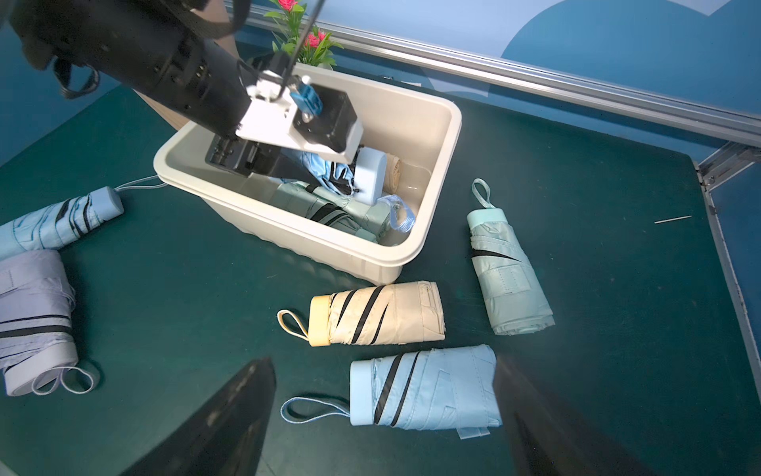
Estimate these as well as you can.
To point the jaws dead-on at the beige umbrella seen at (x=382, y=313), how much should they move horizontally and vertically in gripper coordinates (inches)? 0.1 in right, 5.3 in down.
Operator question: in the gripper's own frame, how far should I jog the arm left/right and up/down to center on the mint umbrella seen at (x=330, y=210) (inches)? 2.7 in left, 2.0 in down.
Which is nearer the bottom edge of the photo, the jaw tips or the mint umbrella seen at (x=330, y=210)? The jaw tips.
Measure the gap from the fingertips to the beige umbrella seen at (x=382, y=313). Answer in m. Around 0.221 m.
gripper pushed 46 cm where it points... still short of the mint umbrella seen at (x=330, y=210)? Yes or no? No.
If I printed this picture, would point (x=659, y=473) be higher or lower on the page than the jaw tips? Lower.
